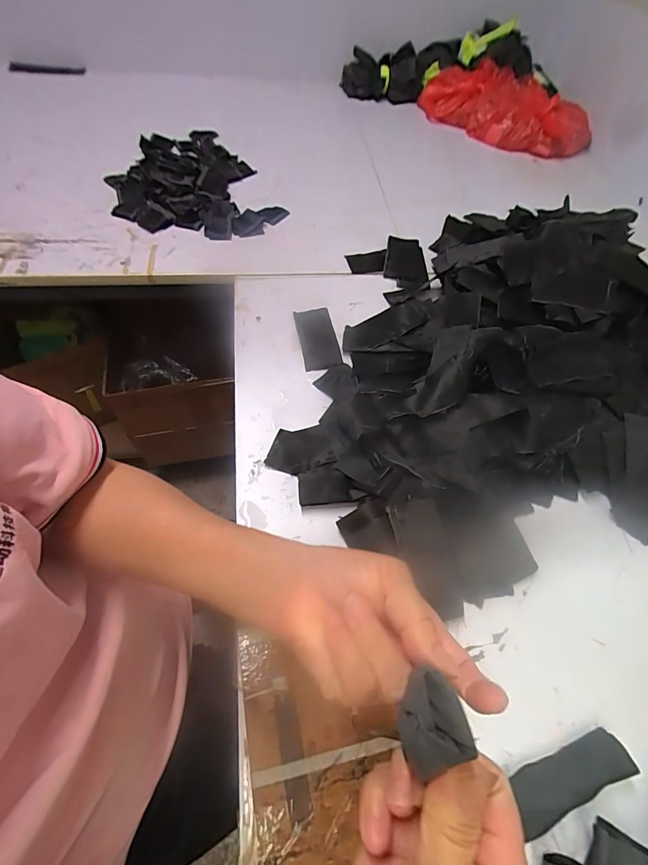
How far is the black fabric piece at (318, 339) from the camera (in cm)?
57.2
